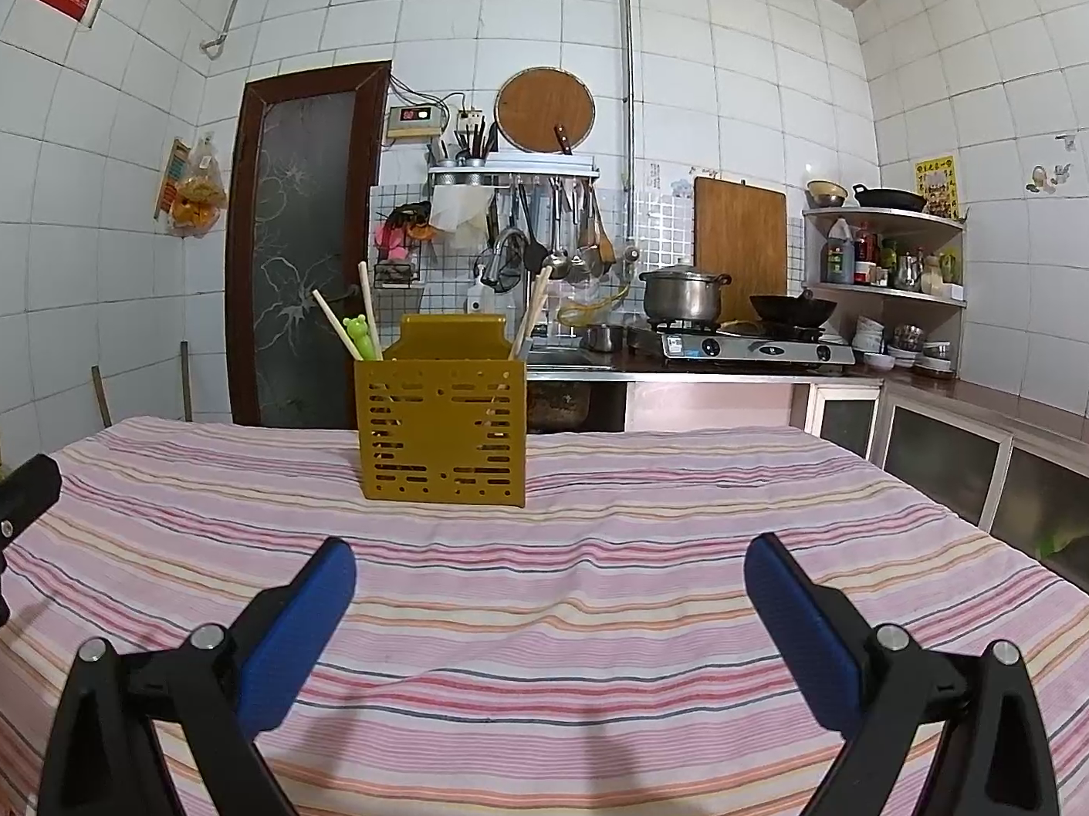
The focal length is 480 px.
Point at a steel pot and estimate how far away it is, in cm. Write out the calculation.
Position in the image: (681, 294)
Opposite edges: (685, 264), (685, 322)
Apparent size = 322 − 264 = 58 px
Actual size ≈ 17.3 cm
Distance from the camera = focal length × actual size / apparent size = 480 × 17.3 / 58 = 143.2 cm
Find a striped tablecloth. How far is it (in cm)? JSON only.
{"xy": [585, 633], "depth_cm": 24.7}
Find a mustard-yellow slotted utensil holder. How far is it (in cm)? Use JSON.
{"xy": [444, 436], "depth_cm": 41.0}
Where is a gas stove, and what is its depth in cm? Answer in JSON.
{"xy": [755, 348], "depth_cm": 130.0}
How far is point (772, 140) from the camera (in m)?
1.67
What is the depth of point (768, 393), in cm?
132.2
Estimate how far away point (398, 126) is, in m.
1.49
